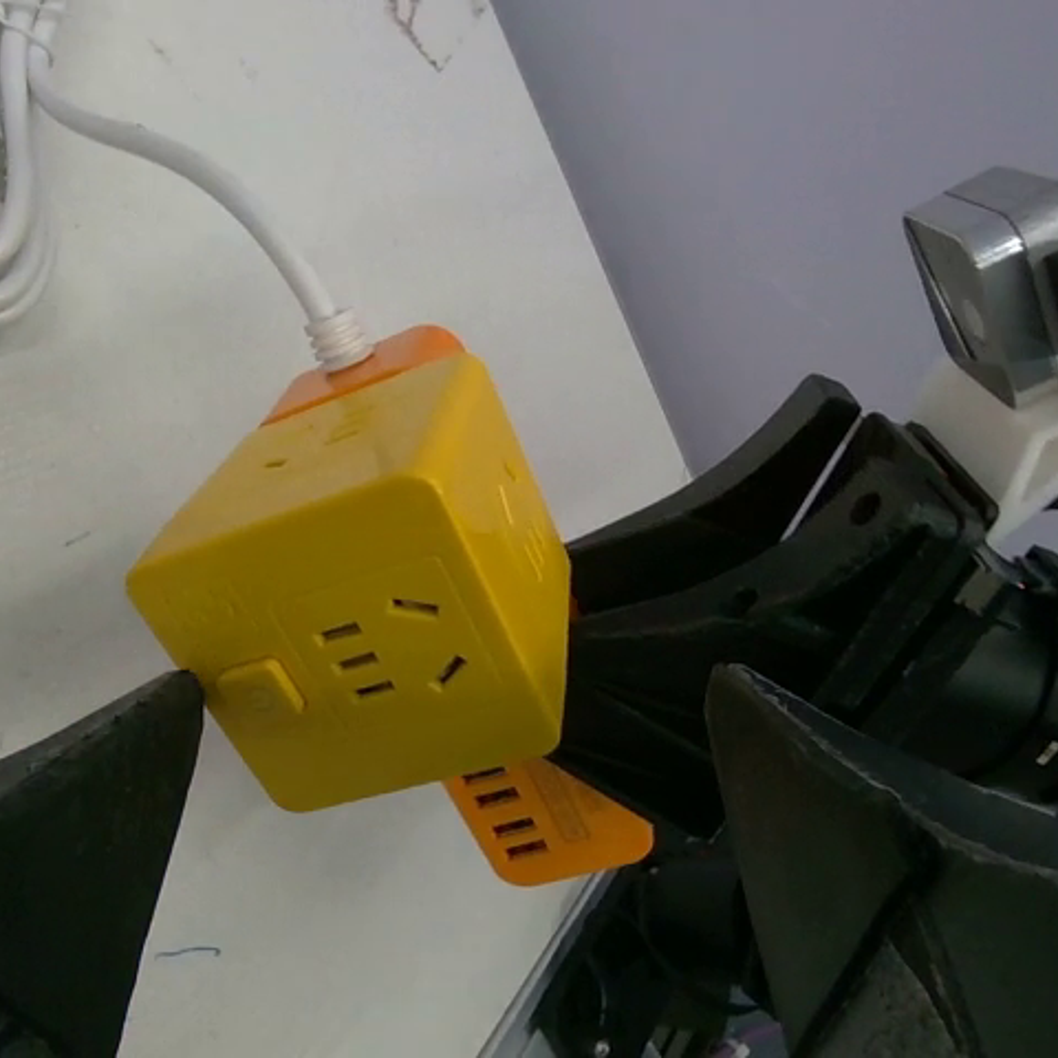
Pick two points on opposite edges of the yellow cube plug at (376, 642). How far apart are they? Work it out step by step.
Actual size ≈ 7.6 cm
Edges: (282, 419), (434, 779)
Size in pixels = √((434 − 282)² + (779 − 419)²) = 391 px
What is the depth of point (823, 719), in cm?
11.5
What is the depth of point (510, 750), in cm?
14.8
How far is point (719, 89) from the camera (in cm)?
54.3
